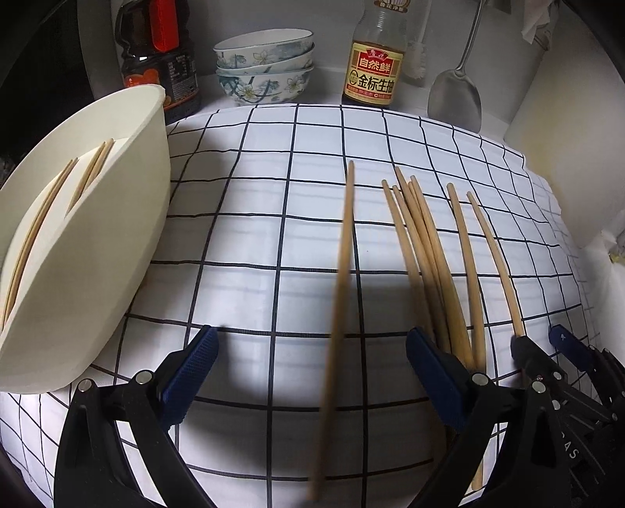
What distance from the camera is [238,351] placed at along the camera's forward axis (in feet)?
0.371

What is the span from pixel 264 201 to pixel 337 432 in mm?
152

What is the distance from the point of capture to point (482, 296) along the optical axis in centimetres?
14.0

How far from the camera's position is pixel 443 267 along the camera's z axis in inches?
5.76

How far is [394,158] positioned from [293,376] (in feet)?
0.675

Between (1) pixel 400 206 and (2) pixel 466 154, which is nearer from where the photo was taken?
(1) pixel 400 206

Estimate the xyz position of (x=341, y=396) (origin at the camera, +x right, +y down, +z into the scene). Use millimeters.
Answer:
(14, 67, 106)

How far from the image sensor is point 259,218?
0.518 feet

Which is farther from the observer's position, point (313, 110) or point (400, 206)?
point (313, 110)

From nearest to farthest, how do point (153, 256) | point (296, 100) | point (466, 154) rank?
point (153, 256), point (466, 154), point (296, 100)

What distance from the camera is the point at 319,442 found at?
9.2cm

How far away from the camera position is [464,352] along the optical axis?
11.7cm

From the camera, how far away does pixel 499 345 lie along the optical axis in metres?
0.121

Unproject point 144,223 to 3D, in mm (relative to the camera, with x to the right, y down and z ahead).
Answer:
(-90, -20, 105)

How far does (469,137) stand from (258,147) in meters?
0.256

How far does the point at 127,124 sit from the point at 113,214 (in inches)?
7.31

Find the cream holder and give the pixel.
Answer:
(102,250)

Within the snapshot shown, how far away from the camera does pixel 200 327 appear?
0.117 meters
